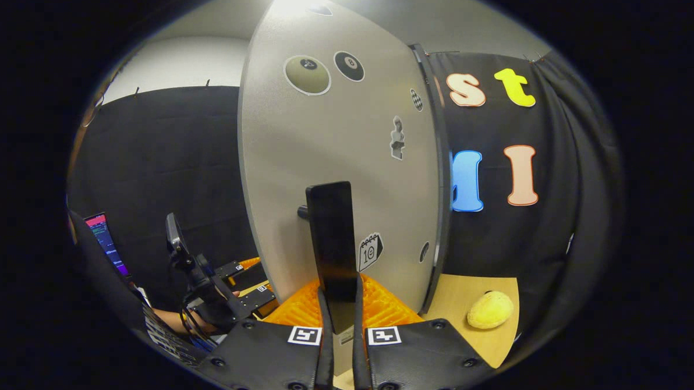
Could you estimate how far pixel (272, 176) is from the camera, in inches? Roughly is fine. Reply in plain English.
Seen from the camera, pixel (272, 176) lies at a depth of 4 inches.
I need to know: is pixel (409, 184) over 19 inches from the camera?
No.
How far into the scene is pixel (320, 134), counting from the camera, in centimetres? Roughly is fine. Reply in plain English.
Pixel (320, 134) lies at roughly 14 centimetres from the camera.
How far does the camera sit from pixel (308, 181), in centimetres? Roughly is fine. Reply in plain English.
In this image, the depth of pixel (308, 181) is roughly 13 centimetres.
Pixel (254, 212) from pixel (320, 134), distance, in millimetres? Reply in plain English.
The segment joining pixel (254, 212) and pixel (320, 134) has a length of 83 millimetres.
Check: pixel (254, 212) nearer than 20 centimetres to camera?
Yes.
